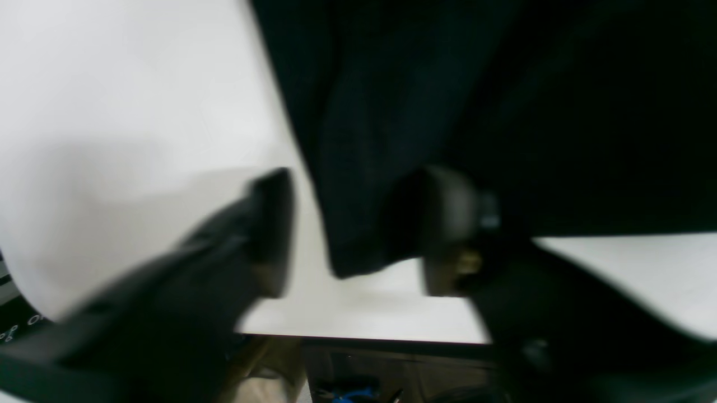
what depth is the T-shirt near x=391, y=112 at Approximately 11.6 cm
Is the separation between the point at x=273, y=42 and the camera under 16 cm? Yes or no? Yes
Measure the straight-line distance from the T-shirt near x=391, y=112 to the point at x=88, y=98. Approximately 17.0 cm
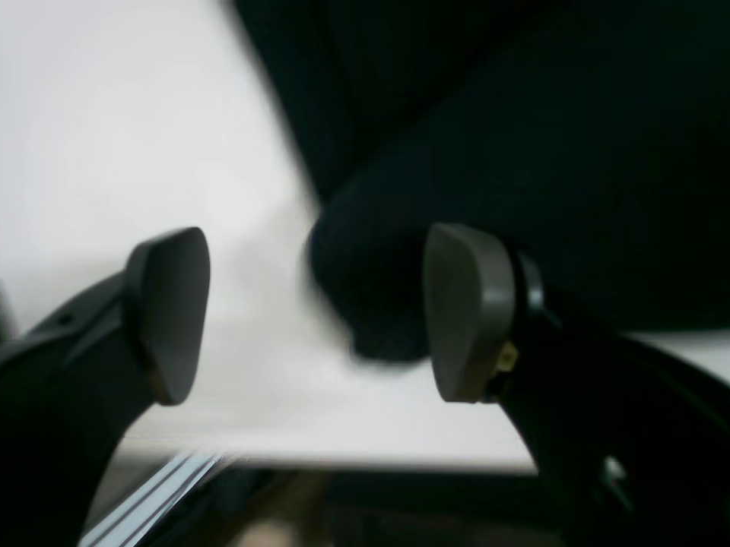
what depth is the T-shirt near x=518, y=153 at Approximately 14.5 cm
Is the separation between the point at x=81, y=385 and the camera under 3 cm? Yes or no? No
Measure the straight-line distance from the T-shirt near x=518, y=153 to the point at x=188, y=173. Approximately 16.3 cm
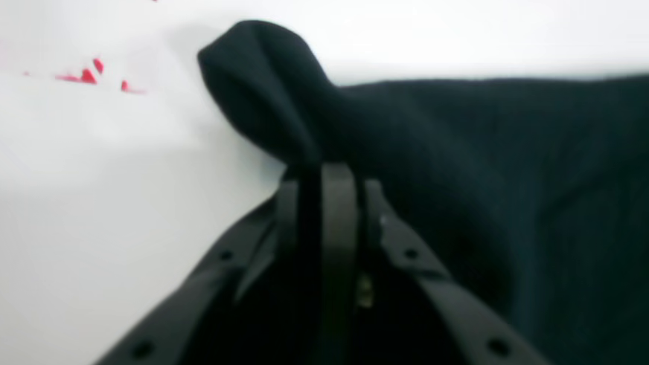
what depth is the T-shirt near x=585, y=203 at Approximately 12.7 cm
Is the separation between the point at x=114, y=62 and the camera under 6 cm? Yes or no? No
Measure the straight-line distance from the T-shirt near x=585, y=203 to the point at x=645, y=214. Approximately 2.1 cm
